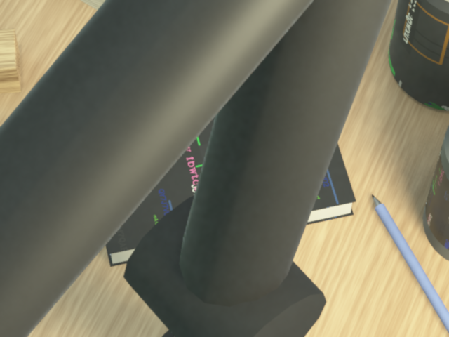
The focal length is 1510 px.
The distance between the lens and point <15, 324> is 21.7 inches.
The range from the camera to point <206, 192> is 28.7 inches.
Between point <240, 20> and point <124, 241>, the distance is 19.4 inches.
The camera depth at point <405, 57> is 41.4 inches.
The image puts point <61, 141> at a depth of 21.0 inches.
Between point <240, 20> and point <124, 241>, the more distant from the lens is point <124, 241>.
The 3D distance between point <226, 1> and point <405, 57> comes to 21.3 inches.
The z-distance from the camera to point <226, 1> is 20.7 inches.
